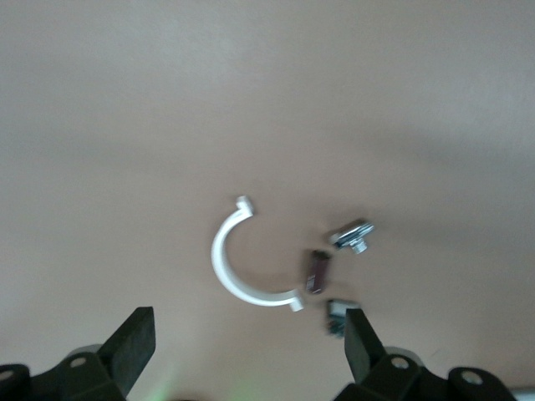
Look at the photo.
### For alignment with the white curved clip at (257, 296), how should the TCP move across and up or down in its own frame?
0.4in left; 4.5in down

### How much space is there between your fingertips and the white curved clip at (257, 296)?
14.1in

